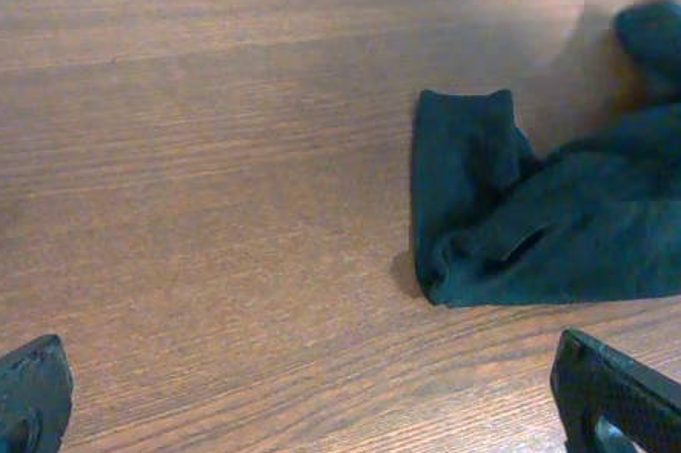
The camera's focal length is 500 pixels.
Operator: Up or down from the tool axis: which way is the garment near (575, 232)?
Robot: Down.
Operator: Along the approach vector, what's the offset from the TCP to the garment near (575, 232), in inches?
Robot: 8.5 inches.
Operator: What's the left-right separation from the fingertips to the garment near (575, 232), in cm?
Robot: Right by 17.5 centimetres.
